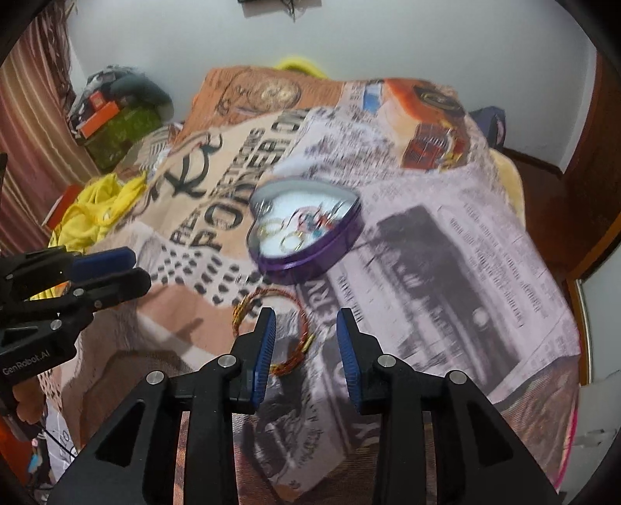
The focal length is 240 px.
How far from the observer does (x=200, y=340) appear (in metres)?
0.162

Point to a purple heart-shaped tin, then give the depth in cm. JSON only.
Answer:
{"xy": [311, 260], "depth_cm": 17.1}

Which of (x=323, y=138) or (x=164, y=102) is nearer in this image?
(x=323, y=138)

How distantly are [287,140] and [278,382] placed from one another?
284 mm

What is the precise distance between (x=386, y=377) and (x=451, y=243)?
154 mm

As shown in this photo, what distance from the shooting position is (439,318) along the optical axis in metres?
0.140

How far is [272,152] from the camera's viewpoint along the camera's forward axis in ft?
0.941

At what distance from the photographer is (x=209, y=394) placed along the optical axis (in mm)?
60

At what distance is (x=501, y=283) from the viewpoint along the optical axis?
5.67 inches

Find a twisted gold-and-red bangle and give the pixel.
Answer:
(242, 307)

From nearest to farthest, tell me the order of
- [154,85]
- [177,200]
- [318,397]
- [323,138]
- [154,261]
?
1. [318,397]
2. [154,261]
3. [177,200]
4. [323,138]
5. [154,85]

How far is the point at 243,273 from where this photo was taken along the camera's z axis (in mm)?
200

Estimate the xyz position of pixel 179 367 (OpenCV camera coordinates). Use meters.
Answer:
(-0.091, 0.081, 0.147)

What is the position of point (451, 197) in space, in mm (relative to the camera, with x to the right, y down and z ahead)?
(154, -61, 209)

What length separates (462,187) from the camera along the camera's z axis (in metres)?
0.220

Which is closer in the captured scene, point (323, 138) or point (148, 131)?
point (323, 138)

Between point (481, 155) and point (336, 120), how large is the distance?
10.04 inches

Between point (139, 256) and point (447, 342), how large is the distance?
0.884 ft

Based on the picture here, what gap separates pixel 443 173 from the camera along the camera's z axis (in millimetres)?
253
